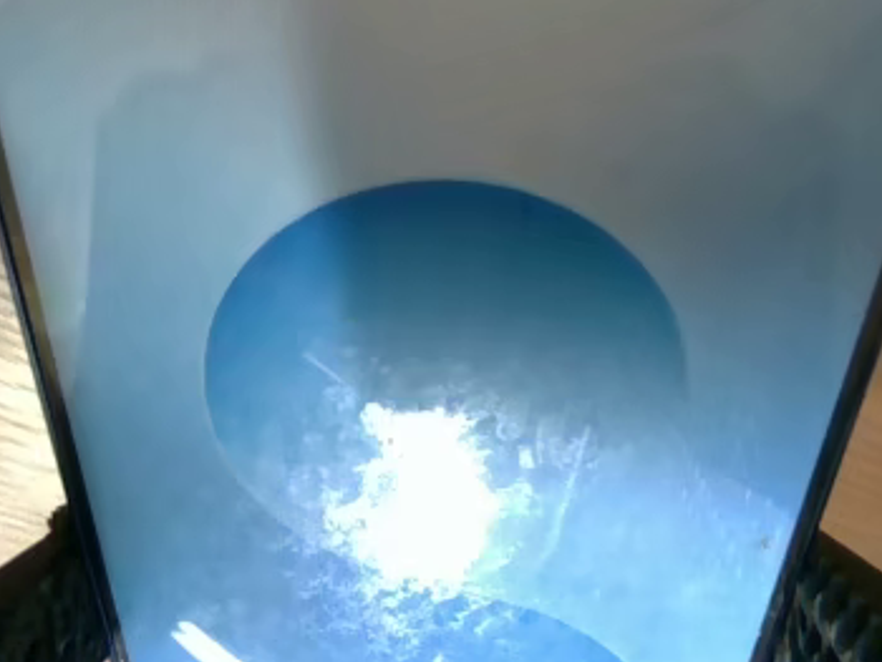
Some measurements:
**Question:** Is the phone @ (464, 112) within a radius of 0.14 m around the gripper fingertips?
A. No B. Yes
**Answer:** B

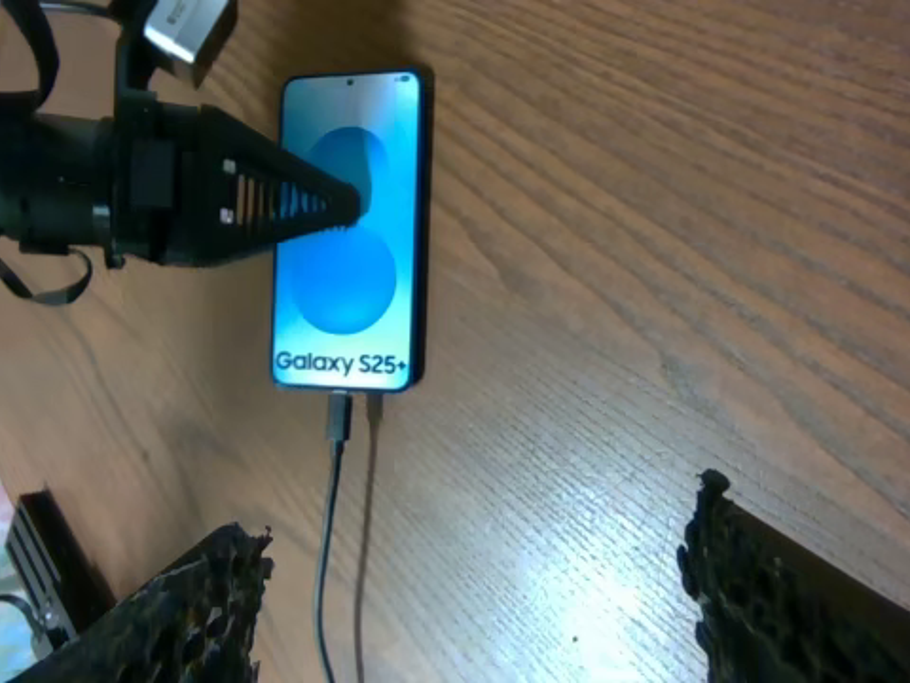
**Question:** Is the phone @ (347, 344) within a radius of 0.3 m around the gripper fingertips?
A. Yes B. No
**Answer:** A

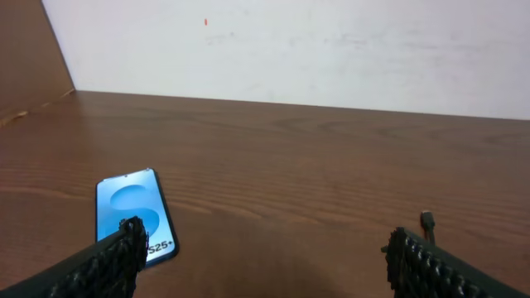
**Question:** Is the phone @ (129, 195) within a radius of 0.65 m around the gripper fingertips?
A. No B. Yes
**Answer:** B

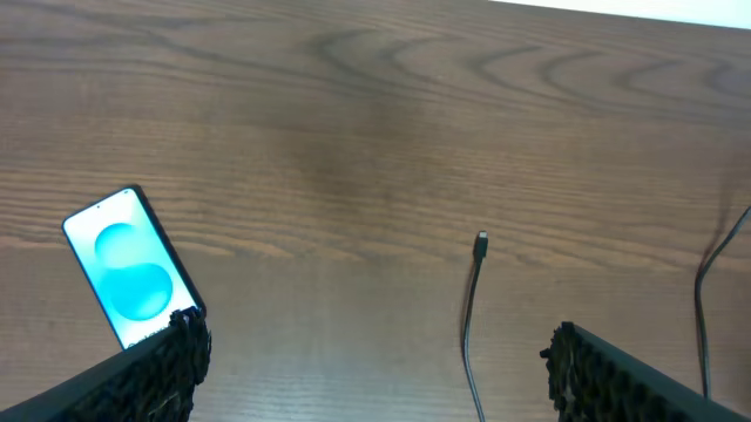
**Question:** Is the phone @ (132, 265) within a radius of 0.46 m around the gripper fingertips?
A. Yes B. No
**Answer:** A

